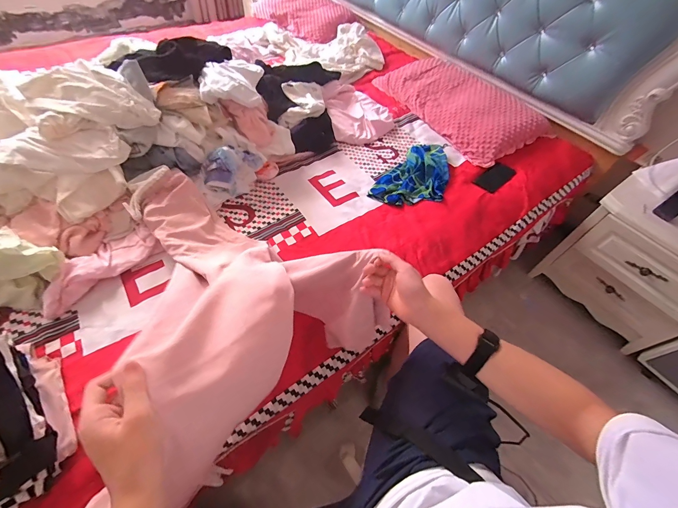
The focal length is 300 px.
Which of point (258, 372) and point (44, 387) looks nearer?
point (258, 372)

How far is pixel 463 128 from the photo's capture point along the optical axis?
115.8 cm

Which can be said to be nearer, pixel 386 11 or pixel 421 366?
pixel 421 366

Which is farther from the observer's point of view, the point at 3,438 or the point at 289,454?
the point at 289,454

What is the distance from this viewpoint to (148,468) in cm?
29.2

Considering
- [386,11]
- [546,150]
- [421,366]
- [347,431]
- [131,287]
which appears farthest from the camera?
[386,11]

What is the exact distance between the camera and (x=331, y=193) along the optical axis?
0.995 meters

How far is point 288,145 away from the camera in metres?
1.065

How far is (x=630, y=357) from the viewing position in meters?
1.146

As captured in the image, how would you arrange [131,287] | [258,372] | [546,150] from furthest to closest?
1. [546,150]
2. [131,287]
3. [258,372]

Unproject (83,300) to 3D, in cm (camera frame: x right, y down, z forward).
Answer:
(-59.5, 11.0, 71.1)

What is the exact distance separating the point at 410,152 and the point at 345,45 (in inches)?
31.41

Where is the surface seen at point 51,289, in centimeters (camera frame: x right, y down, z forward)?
(-64.3, 8.0, 68.1)

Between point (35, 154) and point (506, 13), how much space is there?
1.619m

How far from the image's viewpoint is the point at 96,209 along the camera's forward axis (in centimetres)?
78.3

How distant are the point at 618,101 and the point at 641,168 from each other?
0.776 ft

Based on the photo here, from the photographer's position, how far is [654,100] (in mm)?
956

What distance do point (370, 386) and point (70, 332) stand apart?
84.6 cm

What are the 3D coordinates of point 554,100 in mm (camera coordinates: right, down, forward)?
(823, -585, 1161)

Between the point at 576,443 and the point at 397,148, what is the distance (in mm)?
1023

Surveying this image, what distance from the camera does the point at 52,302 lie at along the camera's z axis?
673mm

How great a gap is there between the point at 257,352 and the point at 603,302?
1302 mm

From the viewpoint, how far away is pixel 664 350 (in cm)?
103.3
